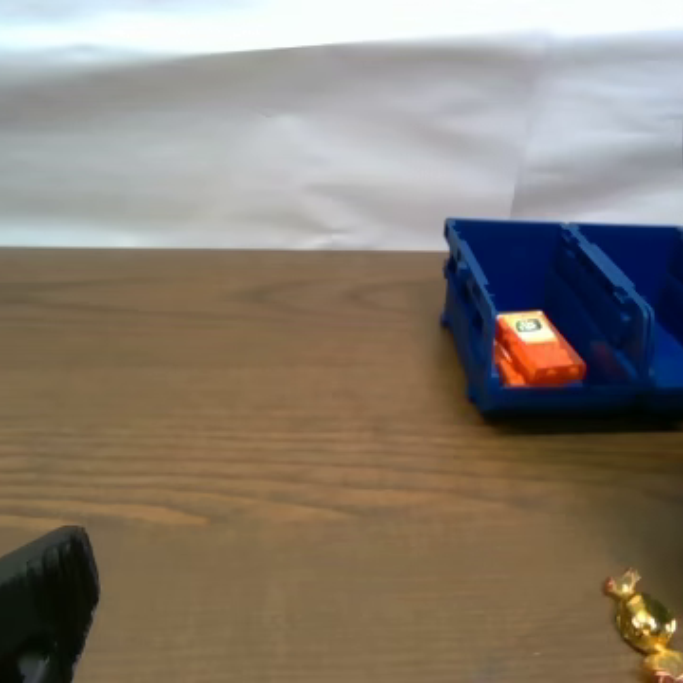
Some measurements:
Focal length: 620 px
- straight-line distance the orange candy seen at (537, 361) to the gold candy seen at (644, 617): 15.9 cm
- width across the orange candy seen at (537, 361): 4.9 cm
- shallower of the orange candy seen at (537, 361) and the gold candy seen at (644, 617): the gold candy
